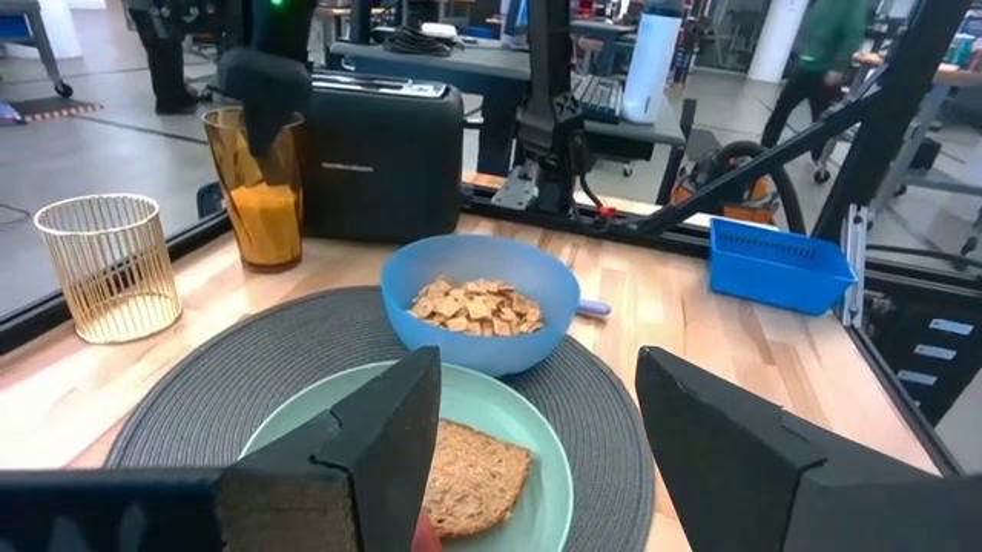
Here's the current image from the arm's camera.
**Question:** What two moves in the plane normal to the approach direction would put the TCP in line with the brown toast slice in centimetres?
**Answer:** left 2.0 centimeters, down 16.3 centimeters

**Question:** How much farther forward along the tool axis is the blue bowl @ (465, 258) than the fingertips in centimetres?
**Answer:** 39.0 centimeters

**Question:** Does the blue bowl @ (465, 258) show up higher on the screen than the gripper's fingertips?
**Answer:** yes

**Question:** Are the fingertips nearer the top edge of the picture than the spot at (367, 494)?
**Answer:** yes

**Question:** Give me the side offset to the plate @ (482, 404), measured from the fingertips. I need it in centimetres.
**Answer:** left 2.0 centimeters

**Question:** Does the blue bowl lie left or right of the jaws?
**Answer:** left

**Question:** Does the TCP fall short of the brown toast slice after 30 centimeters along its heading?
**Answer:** no

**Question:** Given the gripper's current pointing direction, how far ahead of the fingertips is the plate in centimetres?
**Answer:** 21.7 centimeters

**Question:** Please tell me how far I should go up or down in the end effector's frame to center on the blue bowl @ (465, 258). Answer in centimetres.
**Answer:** down 9.6 centimeters

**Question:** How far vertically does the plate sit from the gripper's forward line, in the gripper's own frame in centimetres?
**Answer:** down 15.5 centimeters

